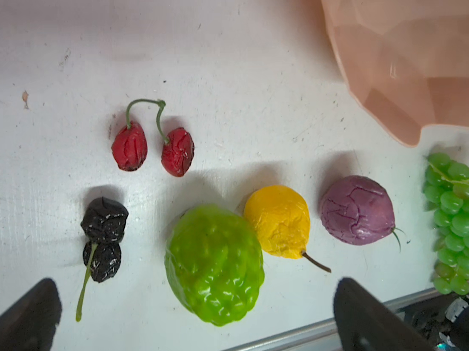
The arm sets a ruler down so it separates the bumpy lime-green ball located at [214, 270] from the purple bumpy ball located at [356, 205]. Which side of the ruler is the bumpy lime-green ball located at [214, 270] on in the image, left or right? left
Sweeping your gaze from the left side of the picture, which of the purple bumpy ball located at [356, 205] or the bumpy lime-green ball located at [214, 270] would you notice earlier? the bumpy lime-green ball
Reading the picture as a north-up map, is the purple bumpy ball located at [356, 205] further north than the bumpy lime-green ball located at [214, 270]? yes
